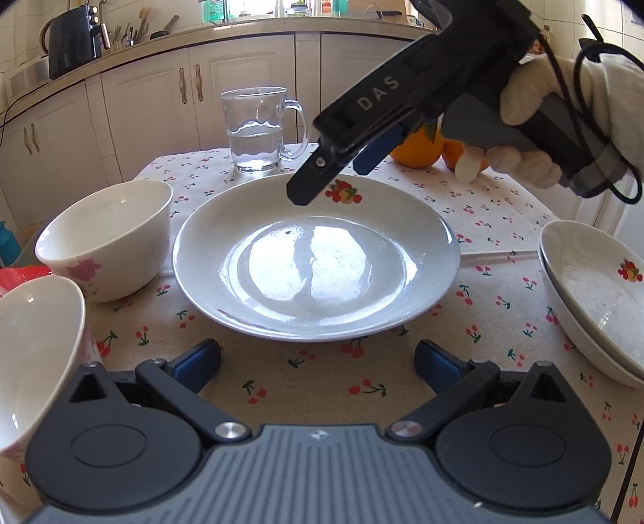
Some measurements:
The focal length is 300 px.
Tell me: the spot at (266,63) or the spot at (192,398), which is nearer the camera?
The spot at (192,398).

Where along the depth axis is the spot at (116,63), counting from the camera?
Roughly 68.4 cm.

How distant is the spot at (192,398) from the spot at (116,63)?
Roughly 119.1 cm.

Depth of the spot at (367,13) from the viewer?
Roughly 99.5 cm.

